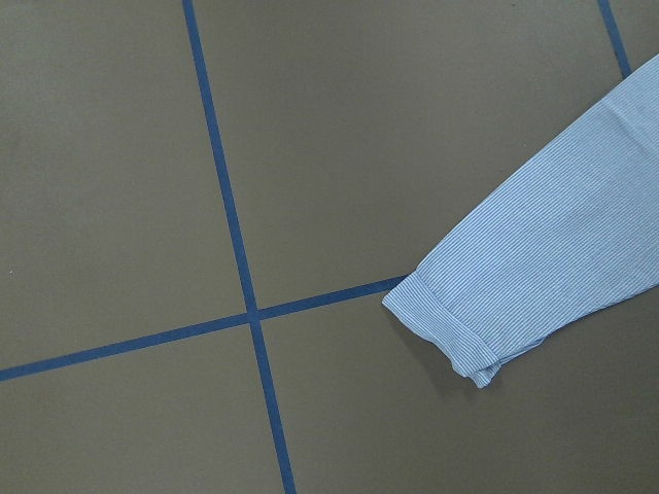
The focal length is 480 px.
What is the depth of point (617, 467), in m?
0.414
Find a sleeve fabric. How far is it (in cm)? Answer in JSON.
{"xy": [559, 246], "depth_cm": 43.5}
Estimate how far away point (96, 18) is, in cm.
48.1
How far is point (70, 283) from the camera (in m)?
0.449
